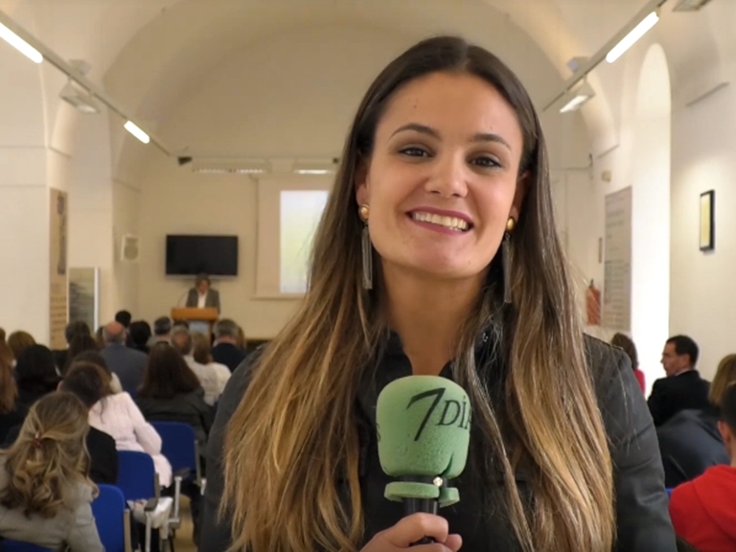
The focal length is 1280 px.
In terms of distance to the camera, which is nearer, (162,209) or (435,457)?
(435,457)

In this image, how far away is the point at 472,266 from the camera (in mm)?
1789

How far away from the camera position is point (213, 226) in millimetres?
23112

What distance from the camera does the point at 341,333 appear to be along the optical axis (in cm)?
190

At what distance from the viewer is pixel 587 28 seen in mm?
14669

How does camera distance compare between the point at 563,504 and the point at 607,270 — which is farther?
the point at 607,270

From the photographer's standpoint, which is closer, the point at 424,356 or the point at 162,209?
the point at 424,356

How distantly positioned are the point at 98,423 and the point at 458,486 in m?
6.00

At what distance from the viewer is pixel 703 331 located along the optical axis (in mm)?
11072

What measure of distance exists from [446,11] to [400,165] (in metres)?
18.2

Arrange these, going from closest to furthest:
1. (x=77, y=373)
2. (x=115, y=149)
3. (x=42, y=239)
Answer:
(x=77, y=373), (x=42, y=239), (x=115, y=149)

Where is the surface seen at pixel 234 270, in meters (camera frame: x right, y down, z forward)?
(-2.40, -0.09, 22.88)

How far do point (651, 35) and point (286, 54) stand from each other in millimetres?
10986

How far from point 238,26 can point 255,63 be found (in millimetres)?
1835

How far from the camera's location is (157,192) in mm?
22949

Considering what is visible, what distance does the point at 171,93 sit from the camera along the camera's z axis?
70.1 ft

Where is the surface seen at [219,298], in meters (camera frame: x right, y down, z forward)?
(-2.67, 0.41, 22.96)

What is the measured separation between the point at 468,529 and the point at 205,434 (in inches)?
313

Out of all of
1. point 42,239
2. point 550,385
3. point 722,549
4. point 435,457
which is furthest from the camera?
point 42,239

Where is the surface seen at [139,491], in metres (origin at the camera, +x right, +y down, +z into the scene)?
(-1.26, 1.19, 7.01)

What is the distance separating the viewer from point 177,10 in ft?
61.1

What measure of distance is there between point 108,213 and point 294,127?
4.60 meters

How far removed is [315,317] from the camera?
6.33 feet
